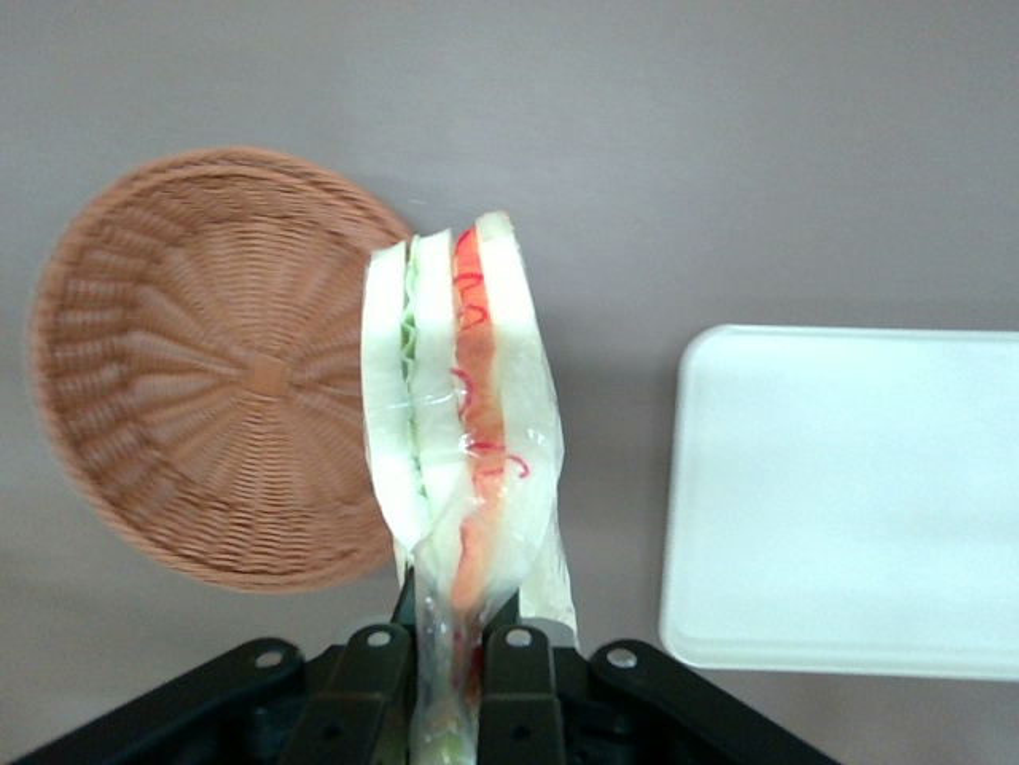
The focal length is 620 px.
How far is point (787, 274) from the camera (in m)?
0.425
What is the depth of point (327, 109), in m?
0.413
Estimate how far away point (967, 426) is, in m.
0.441
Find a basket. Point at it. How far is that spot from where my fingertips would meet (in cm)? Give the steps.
Where the fingertips would meet: pixel (468, 588), depth ≈ 16.3 cm
Basket: pixel (196, 317), depth ≈ 43.3 cm
Ahead = object depth − fingertip depth = 43.3 − 16.3 = 27.0 cm
Right of the fingertips ≈ -21.1 cm
Down from the fingertips ≈ -10.4 cm
Straight-line distance = √(ahead² + right² + down²) = √(27.0² + (-21.1)² + (-10.4)²) = 35.8 cm
